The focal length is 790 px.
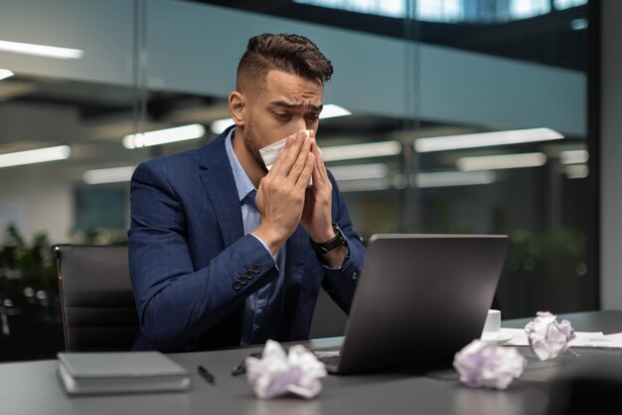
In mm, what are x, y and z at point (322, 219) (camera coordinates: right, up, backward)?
(28, -29, -1903)

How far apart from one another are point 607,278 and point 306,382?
4887 millimetres

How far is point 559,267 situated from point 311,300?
3779 mm

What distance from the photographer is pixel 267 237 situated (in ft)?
5.60

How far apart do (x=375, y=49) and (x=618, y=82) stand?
6.32 feet

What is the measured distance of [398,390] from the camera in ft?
4.08

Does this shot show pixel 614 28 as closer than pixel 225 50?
No

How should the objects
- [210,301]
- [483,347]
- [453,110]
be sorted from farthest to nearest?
[453,110], [210,301], [483,347]

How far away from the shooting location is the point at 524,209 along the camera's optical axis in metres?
5.19

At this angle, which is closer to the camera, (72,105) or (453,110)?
(72,105)

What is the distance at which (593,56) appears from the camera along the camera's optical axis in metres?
5.54

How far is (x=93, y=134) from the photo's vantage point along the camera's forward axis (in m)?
3.69

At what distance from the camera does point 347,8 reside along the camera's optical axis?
4445 millimetres

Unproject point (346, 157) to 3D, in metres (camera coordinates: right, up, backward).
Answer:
(0.20, 0.28, -4.43)

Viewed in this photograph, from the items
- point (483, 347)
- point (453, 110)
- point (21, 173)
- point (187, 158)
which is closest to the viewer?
point (483, 347)

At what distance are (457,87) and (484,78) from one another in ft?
0.77

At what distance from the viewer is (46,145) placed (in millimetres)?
3568

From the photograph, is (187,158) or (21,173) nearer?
(187,158)

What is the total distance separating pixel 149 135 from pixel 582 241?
3.25m

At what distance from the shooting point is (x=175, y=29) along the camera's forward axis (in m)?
3.88

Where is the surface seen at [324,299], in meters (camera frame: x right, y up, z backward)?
(0.04, -0.26, -2.23)

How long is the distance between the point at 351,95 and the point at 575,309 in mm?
2341

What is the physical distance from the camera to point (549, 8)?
5.27 metres
